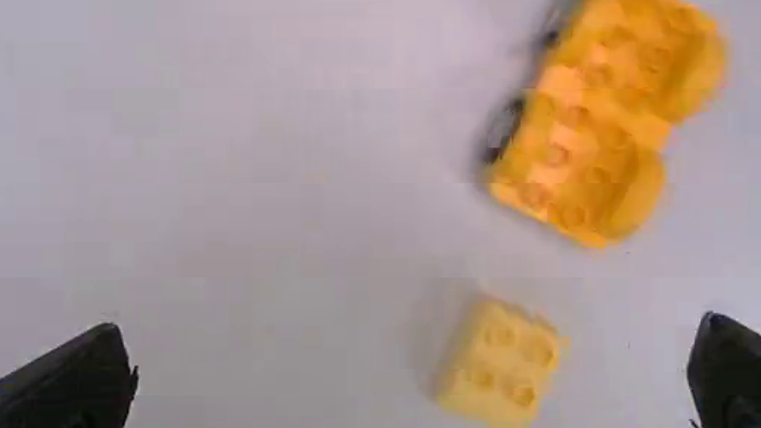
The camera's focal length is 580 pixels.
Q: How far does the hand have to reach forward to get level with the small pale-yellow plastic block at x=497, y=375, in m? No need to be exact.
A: 0.08
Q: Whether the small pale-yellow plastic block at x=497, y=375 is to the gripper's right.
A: yes
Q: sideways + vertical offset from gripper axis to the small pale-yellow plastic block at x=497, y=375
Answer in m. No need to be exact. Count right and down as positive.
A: 0.03, 0.09
